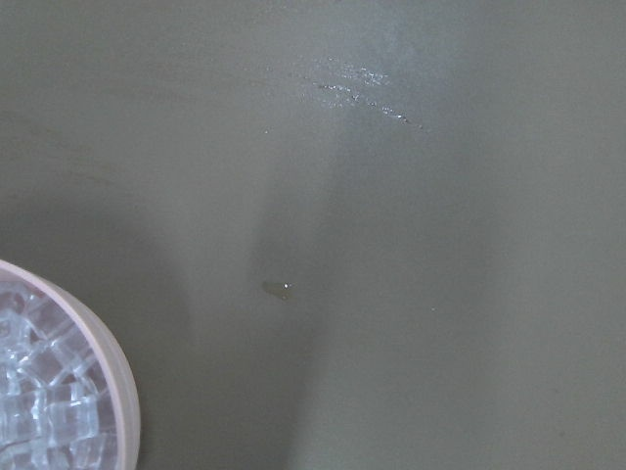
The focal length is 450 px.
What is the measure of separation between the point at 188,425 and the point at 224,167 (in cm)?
18.1

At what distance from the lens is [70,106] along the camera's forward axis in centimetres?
34.0

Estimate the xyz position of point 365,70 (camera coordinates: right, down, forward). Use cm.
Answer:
(3.9, -12.4, 34.3)

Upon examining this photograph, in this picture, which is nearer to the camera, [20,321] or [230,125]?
[20,321]

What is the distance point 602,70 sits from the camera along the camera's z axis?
34.2 centimetres

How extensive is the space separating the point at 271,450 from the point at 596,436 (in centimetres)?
22.0

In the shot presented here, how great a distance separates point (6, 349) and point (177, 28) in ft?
0.823

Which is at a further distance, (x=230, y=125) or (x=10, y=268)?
(x=230, y=125)

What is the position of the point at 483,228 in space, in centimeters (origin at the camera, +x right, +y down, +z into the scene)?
(12.2, -0.4, 32.5)

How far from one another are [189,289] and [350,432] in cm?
14.8

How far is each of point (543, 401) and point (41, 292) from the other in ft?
1.060

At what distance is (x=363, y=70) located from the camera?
0.342m

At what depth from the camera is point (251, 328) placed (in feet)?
1.035

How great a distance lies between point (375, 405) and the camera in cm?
30.8

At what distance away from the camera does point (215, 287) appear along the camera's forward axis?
320mm

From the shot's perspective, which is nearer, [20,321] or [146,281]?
[20,321]

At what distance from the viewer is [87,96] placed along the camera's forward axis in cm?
34.0

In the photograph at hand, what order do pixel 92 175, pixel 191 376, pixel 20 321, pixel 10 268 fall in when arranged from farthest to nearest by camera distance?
pixel 92 175
pixel 191 376
pixel 20 321
pixel 10 268

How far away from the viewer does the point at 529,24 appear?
34.7 centimetres

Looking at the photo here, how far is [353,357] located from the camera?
1.025 ft

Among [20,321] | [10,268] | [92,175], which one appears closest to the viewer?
[10,268]

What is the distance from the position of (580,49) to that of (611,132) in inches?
2.71

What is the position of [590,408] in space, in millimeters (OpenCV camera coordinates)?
(188, 119, 307)
